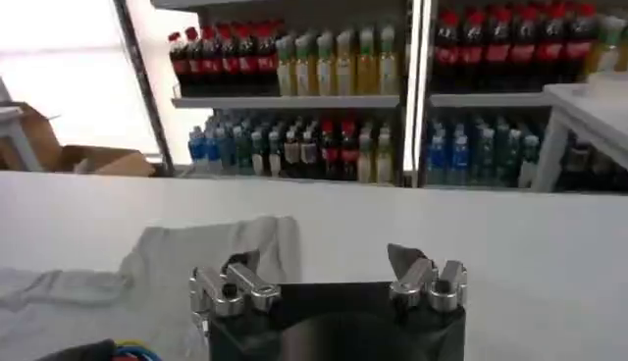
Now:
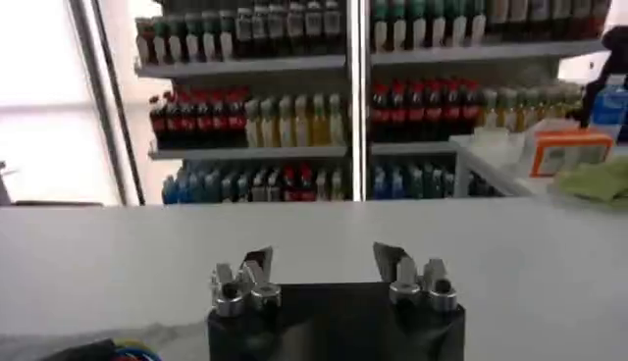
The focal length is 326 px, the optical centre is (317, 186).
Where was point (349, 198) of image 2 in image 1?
[399, 162]
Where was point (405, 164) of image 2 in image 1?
[473, 119]
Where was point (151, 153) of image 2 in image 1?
[174, 100]
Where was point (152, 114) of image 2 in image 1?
[172, 54]
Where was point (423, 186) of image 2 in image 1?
[494, 149]
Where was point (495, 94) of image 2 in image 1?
[619, 24]
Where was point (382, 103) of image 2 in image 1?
[451, 38]
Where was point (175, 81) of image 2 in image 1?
[200, 14]
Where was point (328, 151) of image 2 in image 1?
[376, 101]
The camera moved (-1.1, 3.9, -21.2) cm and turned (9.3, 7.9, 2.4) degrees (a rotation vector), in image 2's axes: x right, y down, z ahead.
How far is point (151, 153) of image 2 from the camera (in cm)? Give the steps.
In image 1: (174, 100)
Lens distortion: small
Corrected for the turn = (174, 100) rotated by (-9.3, -7.9, -2.4) degrees = (119, 158)
Shift in x = 119 - 151 = -32 px
Pixels from centre = 119 - 317 = -198 px
Depth = (focal length * move right - pixels from centre * move ahead) / shift = (326 * (-1.1) - (-198) * (-21.2)) / (-32) = (-358.6 - 4197.6) / (-32) = -4556.2 / (-32) = 142.4 cm
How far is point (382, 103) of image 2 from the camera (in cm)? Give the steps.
In image 1: (451, 38)
Lens distortion: small
Corrected for the turn = (451, 38) rotated by (-9.3, -7.9, -2.4) degrees = (390, 99)
Shift in x = 390 - 382 = 8 px, too small to triangulate
Estimated depth ~ 130.5 cm
